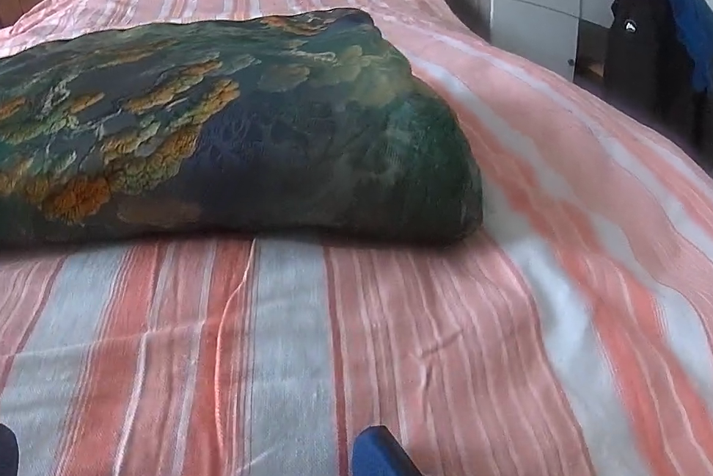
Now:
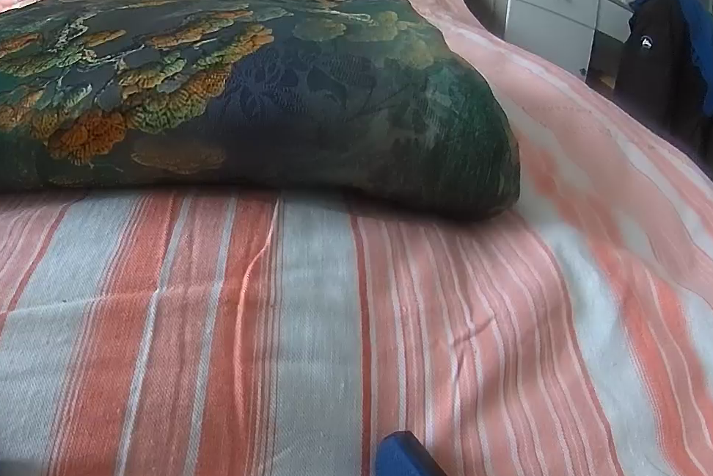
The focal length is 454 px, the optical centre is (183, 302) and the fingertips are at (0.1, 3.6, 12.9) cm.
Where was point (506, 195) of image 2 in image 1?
[469, 221]
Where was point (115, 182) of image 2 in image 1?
[105, 236]
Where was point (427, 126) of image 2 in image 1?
[387, 165]
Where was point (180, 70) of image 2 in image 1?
[155, 133]
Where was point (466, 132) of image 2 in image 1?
[425, 166]
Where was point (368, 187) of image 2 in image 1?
[336, 225]
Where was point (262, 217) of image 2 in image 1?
[240, 256]
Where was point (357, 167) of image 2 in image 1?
[323, 209]
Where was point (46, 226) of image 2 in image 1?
[46, 277]
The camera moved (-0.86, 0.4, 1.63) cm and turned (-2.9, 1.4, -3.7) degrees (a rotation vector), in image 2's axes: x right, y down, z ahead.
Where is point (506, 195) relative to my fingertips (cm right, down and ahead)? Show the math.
Same point in image 1: (469, 221)
Lens distortion: too large to triangulate
Estimated depth: about 13.8 cm
Right of the camera: about 12.4 cm
Down from the camera: about -4.1 cm
From the fingertips = (right, down, depth) - fingertips = (12.4, -4.1, 13.8) - (0.1, 3.6, 12.9) = (12.3, -7.7, 0.9) cm
Would closing now pinch that exact spot? no
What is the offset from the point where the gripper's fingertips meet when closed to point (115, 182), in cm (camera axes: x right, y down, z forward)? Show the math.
Same point in image 1: (105, 236)
Lens distortion: too large to triangulate
Estimated depth: about 16.7 cm
Right of the camera: about -2.6 cm
Down from the camera: about -4.6 cm
From the fingertips = (right, down, depth) - fingertips = (-2.6, -4.6, 16.7) - (0.1, 3.6, 12.9) = (-2.7, -8.2, 3.8) cm
Would closing now pinch that exact spot? no
